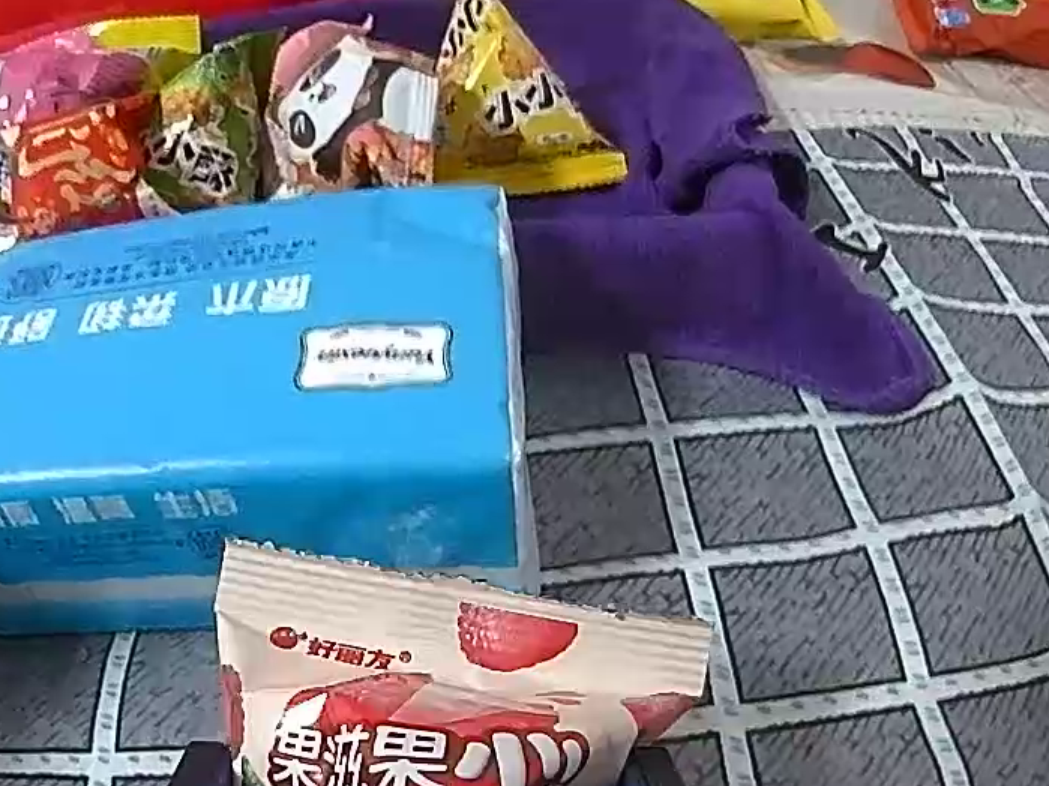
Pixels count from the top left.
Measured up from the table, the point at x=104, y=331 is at 59 millimeters.
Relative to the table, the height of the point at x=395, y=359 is 56 millimeters.
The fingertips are 38 millimeters off the table.
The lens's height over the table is 160 millimeters.
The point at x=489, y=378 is 55 millimeters above the table.
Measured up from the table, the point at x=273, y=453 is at 54 millimeters.
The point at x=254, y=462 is 53 millimeters above the table.
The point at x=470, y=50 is 49 millimeters above the table.
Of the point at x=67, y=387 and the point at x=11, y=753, the point at x=67, y=387 is higher.
